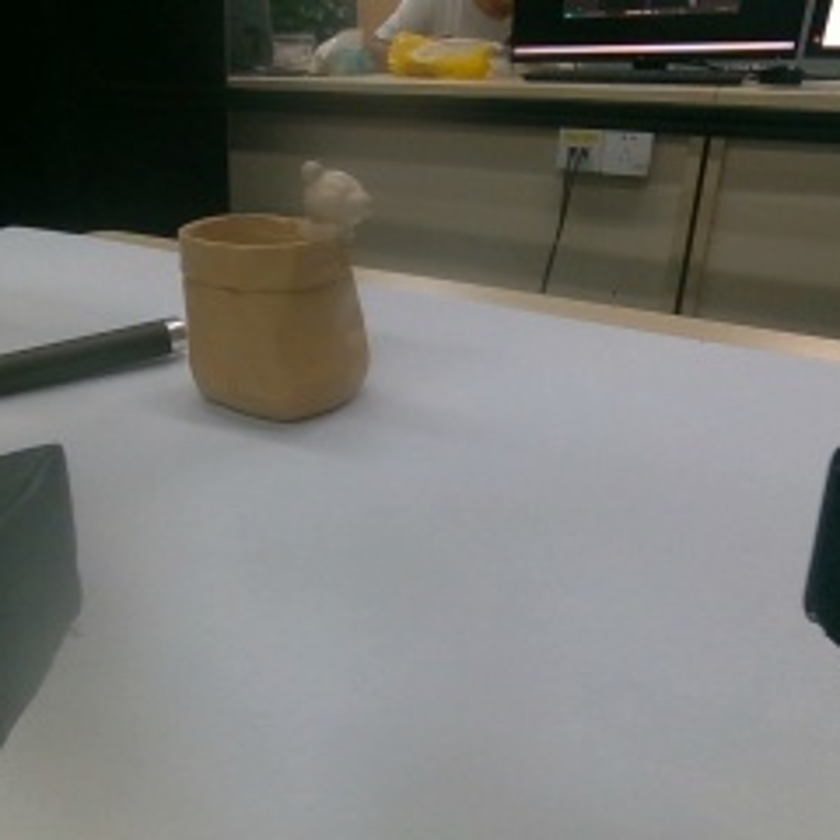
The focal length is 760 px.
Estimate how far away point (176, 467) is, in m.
0.31
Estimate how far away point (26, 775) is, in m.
0.18
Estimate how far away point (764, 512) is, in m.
0.27
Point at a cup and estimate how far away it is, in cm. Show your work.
Location: (281, 348)
Opposite edges: (186, 323), (357, 308)
Apparent size = √((357 - 186)² + (323 - 308)²) = 172 px
Actual size ≈ 7.7 cm
Depth = focal length × actual size / apparent size = 760 × 7.7 / 172 = 34.0 cm
